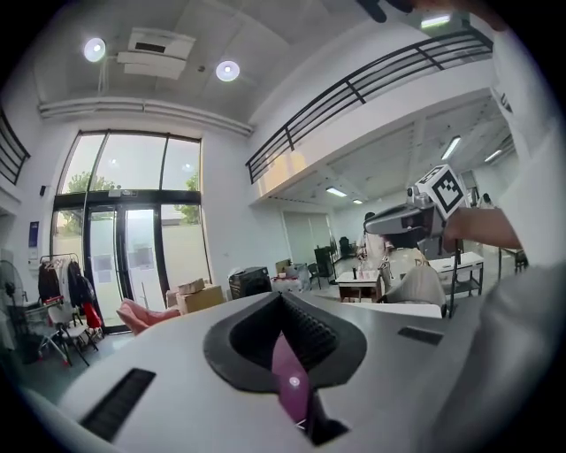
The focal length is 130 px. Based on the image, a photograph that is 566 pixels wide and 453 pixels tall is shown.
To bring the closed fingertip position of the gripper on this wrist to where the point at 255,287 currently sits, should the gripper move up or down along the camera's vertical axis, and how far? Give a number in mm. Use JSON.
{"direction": "down", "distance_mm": 995}

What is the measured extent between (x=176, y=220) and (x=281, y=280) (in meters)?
2.66

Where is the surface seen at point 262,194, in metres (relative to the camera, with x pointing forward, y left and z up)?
(3.064, 0.400, 0.775)

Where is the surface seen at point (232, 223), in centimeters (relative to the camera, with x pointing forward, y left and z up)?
(311.6, 113.7, 9.0)

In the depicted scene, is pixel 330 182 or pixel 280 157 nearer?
pixel 280 157

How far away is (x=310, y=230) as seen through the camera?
17.621 feet

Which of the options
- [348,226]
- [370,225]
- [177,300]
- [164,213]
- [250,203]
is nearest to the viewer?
[370,225]

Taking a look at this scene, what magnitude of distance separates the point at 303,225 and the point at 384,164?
3350 mm

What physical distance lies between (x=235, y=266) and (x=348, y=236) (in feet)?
18.32

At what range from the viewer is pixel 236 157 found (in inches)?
141.62

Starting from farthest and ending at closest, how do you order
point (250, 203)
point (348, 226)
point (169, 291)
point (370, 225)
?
point (348, 226) → point (250, 203) → point (169, 291) → point (370, 225)

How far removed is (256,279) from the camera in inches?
87.01

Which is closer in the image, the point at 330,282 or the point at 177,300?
the point at 177,300

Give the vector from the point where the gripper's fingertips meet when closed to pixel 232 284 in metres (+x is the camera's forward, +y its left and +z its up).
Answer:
(2.110, 0.854, -0.980)

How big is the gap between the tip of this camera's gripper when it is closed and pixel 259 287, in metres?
2.37

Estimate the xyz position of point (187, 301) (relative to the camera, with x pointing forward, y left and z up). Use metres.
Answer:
(1.267, 1.085, -0.875)

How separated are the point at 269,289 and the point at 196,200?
2.56 meters

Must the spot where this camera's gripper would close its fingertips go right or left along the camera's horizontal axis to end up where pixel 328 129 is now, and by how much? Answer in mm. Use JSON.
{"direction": "right", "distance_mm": 787}

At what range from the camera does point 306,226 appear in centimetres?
523.3

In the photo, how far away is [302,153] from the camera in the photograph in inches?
86.67

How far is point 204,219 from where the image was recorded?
270.4 centimetres

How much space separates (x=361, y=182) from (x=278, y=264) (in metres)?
3.70

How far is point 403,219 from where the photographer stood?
17.7 cm

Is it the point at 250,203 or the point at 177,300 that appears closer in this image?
the point at 177,300

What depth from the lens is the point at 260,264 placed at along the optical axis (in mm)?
3375

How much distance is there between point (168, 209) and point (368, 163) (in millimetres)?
4706

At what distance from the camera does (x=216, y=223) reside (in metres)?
2.85
